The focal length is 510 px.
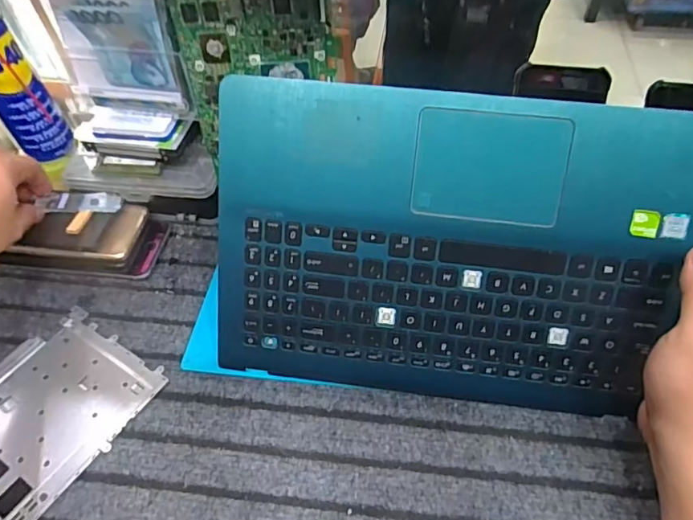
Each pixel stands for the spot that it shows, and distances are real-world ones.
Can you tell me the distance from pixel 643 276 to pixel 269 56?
35.2 cm

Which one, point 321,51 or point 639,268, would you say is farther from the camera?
point 321,51

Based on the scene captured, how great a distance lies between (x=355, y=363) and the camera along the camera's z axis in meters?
0.410

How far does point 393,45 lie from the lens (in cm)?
116.2

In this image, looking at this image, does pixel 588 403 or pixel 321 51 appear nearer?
pixel 588 403

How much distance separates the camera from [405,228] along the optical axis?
37.9 cm

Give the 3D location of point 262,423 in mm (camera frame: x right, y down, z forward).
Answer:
(-67, 133, 409)

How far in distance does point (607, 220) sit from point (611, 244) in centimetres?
1.8

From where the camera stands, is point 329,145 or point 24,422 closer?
point 329,145

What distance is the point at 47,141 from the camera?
550 millimetres

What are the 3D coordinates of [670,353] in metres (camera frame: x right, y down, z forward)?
(0.207, 0.060, 0.312)

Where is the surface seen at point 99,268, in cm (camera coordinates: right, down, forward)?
(-23.4, 1.0, 50.0)

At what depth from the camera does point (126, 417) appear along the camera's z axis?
0.417 metres

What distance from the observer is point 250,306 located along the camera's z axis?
413 millimetres

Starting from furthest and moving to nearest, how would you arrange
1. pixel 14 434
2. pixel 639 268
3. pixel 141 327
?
pixel 141 327
pixel 14 434
pixel 639 268

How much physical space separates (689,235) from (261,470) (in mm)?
353

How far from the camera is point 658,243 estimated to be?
349mm

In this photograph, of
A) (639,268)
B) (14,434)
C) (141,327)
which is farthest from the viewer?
(141,327)

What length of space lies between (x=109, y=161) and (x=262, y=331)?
260mm

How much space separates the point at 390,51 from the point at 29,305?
94.1 centimetres

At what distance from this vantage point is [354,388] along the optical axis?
0.425 metres

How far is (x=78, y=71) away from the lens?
505mm

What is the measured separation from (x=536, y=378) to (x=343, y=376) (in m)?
0.154
